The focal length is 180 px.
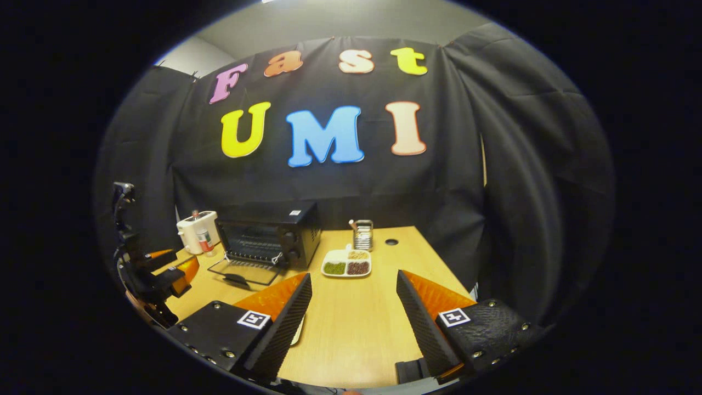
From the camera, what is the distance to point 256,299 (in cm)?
8.8

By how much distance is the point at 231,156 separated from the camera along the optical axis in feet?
2.312

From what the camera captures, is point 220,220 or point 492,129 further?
point 492,129

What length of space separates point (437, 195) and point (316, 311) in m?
0.704

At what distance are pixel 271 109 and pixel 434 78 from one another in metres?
0.857

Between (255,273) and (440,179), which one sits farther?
(440,179)

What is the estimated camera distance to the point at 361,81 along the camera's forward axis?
65.1cm

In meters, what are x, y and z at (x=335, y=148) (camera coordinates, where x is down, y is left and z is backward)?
(-0.247, 0.072, -0.693)

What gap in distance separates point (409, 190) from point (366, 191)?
0.193m

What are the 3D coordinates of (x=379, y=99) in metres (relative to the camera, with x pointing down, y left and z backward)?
(-0.520, -0.119, -0.664)

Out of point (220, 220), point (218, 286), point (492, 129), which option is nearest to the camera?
point (218, 286)

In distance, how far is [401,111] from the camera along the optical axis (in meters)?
0.669

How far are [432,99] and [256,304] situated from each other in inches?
38.04

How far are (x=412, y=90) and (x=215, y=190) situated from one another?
3.842ft

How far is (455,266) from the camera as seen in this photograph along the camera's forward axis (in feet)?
2.413

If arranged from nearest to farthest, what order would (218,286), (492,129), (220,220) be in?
(218,286)
(220,220)
(492,129)

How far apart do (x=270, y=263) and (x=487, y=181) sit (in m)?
0.990

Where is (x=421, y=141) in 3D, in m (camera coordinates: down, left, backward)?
(-0.297, -0.303, -0.693)

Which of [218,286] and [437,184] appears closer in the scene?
[218,286]

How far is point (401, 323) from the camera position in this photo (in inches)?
10.36

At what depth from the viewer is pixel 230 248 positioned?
19.41 inches

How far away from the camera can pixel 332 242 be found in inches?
26.49

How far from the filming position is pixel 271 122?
675 mm
